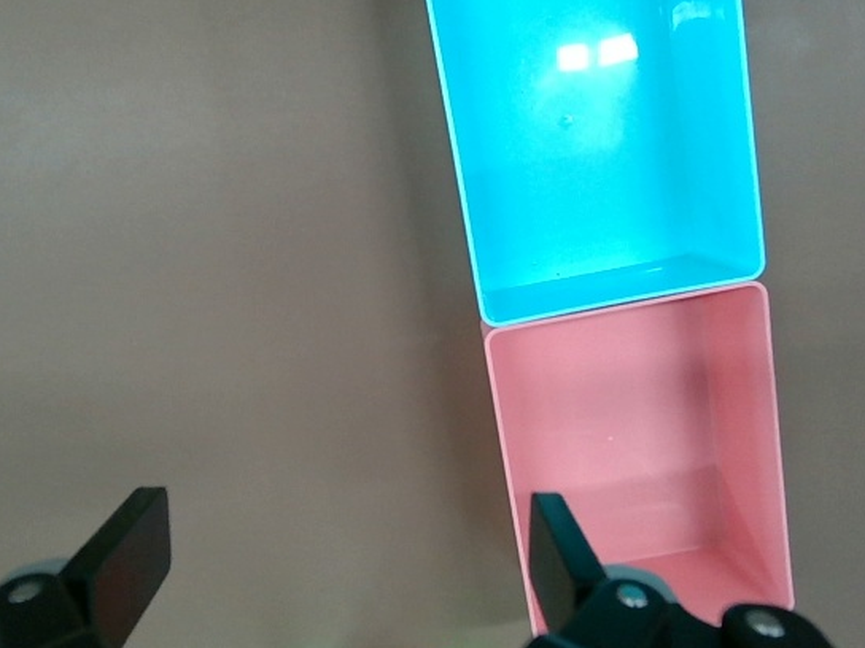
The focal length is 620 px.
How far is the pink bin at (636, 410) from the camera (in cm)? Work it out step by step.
Real span: about 25.5 cm
Edges: (509, 487), (778, 445)
Span in the image = sqrt((778 - 509)^2 + (487 - 445)^2) = 272 px
Depth = focal length * real span / span in the image = 620 * 25.5 / 272 = 58.1 cm
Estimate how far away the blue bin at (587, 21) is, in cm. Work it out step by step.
Real span: about 25.2 cm
Edges: (448, 126), (746, 75)
Span in the image = sqrt((746 - 448)^2 + (126 - 75)^2) = 302 px
Depth = focal length * real span / span in the image = 620 * 25.2 / 302 = 51.7 cm
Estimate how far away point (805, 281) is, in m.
0.611
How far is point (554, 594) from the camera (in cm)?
12.5
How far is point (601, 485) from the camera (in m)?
0.648
